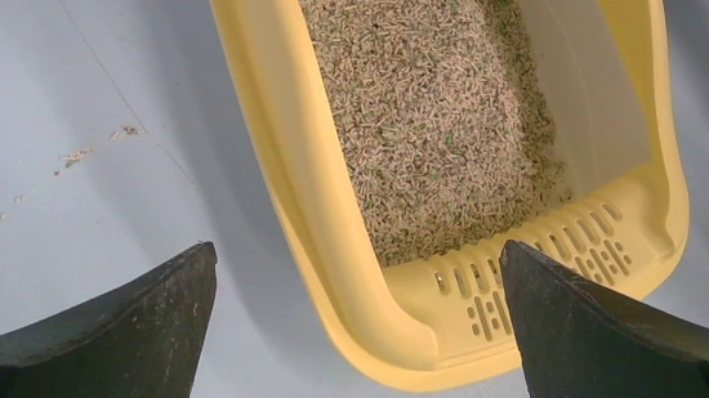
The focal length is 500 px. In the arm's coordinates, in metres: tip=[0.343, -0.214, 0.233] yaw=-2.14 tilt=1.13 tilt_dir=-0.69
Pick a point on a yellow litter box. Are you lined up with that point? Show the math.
Yellow litter box: at (420, 325)
Spot straight below the gripper: (298, 275)
Error right in the image ≈ 0.064 m
Error up in the image ≈ -0.027 m
Image right, in the arm's axes = (cos(yaw), sin(yaw)) = (cos(-2.14), sin(-2.14)) = (-0.539, -0.842)
Image up, in the arm's axes = (-sin(yaw), cos(yaw)) = (0.842, -0.539)
Move = error right × image right + error up × image up = 0.064 × (-0.539, -0.842) + (-0.027) × (0.842, -0.539) = (-0.057, -0.039) m
Goal = tip + move = (0.343, -0.214) + (-0.057, -0.039) = (0.286, -0.253) m
Length of the move = √((-0.057)² + (-0.039)²) = 0.069 m
Lined up (within 0.02 m)? 0.069 ≥ 0.02, so no
